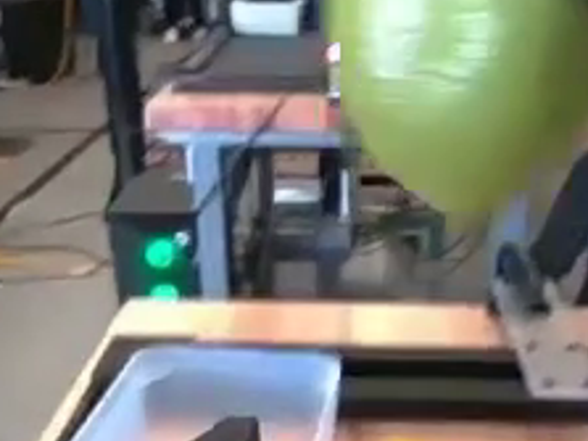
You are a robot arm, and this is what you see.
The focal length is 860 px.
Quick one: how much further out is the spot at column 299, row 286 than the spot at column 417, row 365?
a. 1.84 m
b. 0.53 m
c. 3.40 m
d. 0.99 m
a
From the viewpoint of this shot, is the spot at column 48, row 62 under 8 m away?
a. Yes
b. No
a
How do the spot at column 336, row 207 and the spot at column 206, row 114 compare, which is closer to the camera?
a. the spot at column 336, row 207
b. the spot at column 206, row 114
b
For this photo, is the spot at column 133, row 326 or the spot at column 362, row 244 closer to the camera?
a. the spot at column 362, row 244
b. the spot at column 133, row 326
b
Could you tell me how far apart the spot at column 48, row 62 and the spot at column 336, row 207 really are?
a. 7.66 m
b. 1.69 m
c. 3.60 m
c
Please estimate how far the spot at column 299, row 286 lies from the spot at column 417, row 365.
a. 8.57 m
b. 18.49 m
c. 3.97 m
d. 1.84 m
d
